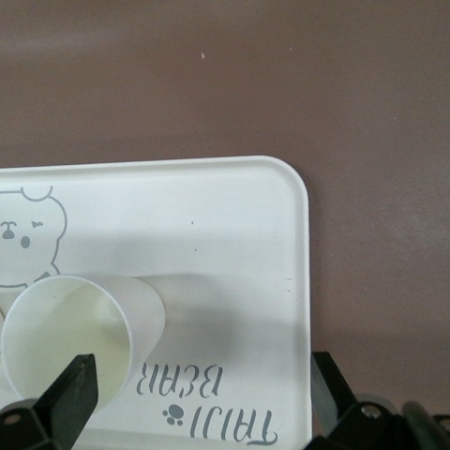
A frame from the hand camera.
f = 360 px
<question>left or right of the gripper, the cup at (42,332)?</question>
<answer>left</answer>
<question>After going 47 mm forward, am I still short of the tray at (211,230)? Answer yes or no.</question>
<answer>Yes</answer>
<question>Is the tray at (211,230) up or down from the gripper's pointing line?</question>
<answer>up</answer>
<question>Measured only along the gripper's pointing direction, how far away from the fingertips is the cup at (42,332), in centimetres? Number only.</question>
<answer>6.4</answer>
